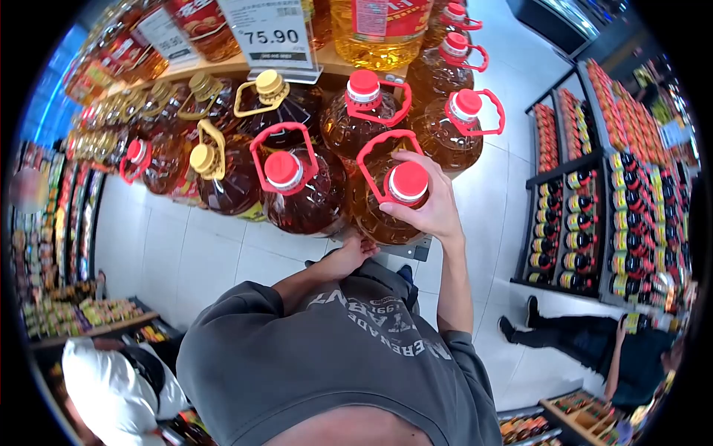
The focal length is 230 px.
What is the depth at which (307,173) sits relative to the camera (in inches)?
12.01

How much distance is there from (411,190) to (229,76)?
1.560 ft

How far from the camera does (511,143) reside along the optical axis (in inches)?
60.36

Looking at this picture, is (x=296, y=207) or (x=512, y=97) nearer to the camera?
(x=296, y=207)

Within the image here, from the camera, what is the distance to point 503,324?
1.374 meters

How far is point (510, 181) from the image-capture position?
1.496m

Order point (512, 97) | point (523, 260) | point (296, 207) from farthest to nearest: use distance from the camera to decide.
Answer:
1. point (512, 97)
2. point (523, 260)
3. point (296, 207)

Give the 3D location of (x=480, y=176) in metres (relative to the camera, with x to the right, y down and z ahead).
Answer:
(0.902, -0.384, 1.473)

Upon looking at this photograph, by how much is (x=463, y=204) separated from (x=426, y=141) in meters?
1.227

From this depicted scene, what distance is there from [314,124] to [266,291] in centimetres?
33.9

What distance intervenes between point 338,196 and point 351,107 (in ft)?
0.491

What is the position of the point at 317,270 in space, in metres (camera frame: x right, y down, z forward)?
(-0.079, 0.081, 0.439)

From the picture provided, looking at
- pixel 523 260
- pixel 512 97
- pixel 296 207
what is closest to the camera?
pixel 296 207

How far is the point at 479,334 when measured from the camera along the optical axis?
4.552ft

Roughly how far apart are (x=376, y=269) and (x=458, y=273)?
0.267 m

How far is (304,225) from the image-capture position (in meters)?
0.412

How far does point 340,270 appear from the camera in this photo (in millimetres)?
451

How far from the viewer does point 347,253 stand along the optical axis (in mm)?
463

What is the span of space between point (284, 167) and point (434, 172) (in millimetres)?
190

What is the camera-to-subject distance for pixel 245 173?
1.267 ft

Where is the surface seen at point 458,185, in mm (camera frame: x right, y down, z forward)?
(683, -294, 1429)
